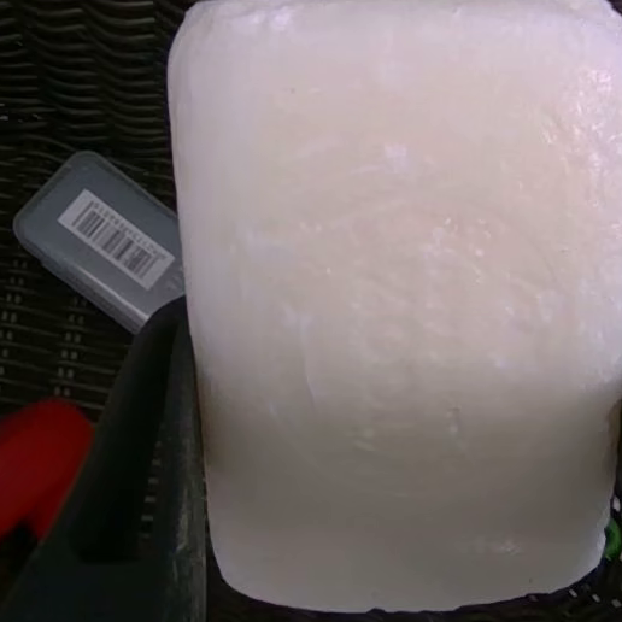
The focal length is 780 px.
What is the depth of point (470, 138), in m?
0.09
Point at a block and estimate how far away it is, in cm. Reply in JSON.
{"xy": [406, 273], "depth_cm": 9.5}
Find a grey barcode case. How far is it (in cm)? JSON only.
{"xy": [105, 239], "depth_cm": 24.7}
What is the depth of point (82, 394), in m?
0.25
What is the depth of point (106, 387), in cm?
25.4
